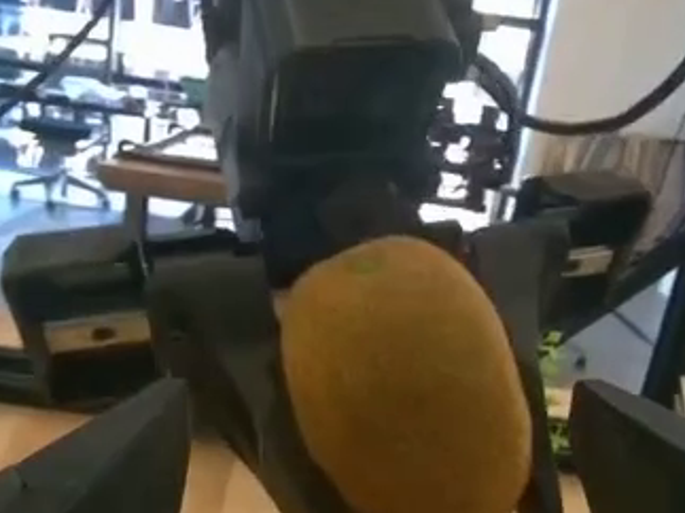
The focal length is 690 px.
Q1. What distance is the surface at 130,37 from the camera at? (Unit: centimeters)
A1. It's 374.5 cm away.

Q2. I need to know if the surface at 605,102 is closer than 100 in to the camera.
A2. no

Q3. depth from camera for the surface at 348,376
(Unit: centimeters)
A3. It's 13.0 cm away.

